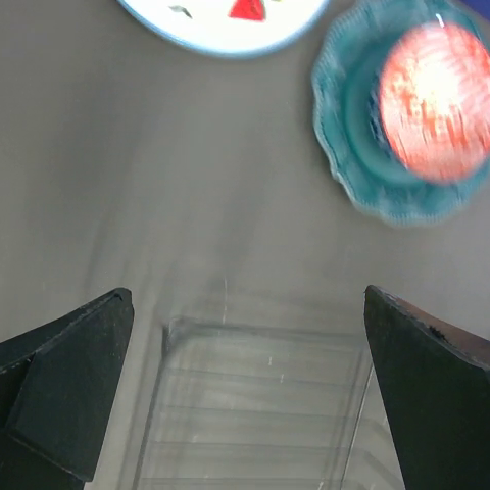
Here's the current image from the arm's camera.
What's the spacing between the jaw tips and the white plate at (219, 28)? Roughly 246 mm.
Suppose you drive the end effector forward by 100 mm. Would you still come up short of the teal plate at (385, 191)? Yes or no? Yes.
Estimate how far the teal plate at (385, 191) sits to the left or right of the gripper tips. Right 124 mm.
